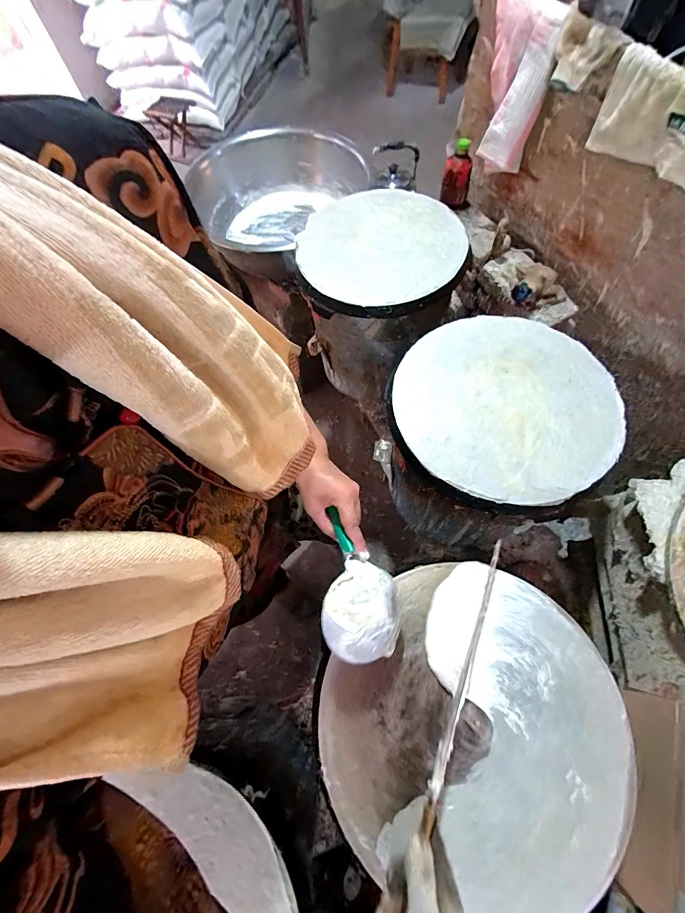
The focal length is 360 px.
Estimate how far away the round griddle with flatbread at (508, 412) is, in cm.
64.2
